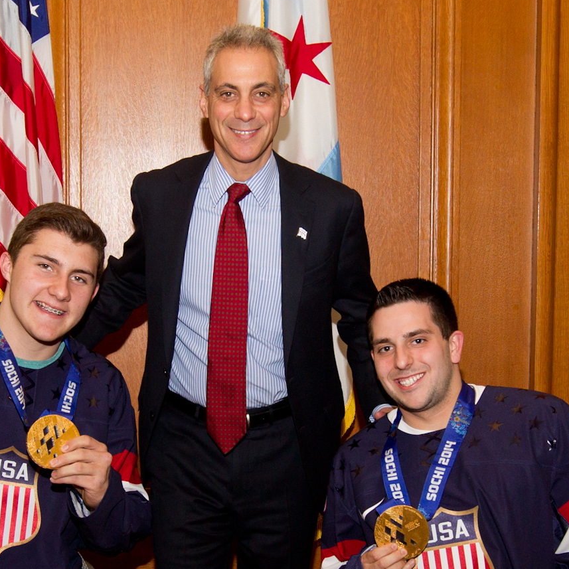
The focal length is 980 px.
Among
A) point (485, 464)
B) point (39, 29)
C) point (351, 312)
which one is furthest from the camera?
point (39, 29)

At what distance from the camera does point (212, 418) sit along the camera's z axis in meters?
2.35

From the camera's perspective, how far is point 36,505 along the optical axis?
84.8 inches

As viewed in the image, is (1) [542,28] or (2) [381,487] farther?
(1) [542,28]

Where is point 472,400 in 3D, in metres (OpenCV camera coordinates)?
(0.41, 0.26, 2.22)

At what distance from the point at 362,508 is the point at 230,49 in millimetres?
1119

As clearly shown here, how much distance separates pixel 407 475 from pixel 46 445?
0.80 metres

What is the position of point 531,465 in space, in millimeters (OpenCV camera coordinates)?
(520, 387, 2124)

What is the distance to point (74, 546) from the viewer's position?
223 centimetres

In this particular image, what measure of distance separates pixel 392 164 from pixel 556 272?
703mm

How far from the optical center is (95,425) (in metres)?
2.31

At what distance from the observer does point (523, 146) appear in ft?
11.9

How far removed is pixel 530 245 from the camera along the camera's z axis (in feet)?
11.9

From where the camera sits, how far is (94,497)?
2115mm

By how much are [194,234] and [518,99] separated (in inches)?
63.4

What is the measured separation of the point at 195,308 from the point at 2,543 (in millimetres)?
740

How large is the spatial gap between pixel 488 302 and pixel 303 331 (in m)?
1.34

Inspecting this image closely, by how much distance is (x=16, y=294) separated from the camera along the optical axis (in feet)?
7.38

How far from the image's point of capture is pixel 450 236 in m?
3.55

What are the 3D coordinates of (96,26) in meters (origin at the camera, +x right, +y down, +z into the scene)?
(-0.63, -0.86, 3.37)

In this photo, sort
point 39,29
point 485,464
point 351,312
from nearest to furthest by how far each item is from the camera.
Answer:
point 485,464, point 351,312, point 39,29

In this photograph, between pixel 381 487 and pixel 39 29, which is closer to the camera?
pixel 381 487

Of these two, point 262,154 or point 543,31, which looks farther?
point 543,31
